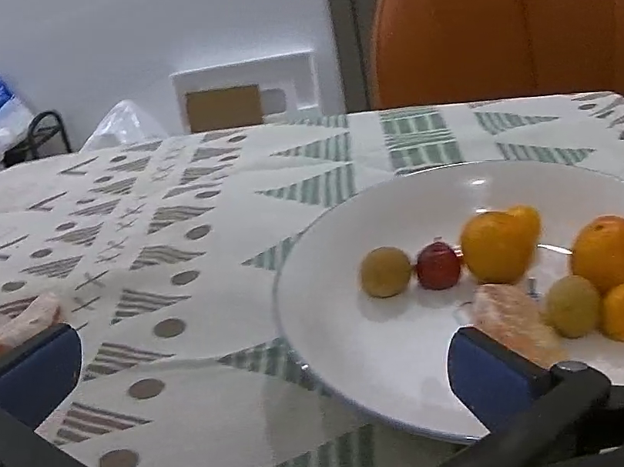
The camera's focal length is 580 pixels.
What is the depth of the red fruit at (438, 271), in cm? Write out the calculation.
True size ≈ 2.5 cm
Edges: (438, 240), (438, 289)
Size in pixels = 289 − 240 = 49 px
Depth = focal length × true size ÷ size in pixels = 580 × 2.5 ÷ 49 = 29.6 cm
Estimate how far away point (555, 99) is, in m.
0.488
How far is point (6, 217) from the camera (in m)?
0.499
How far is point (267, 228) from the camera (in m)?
0.375
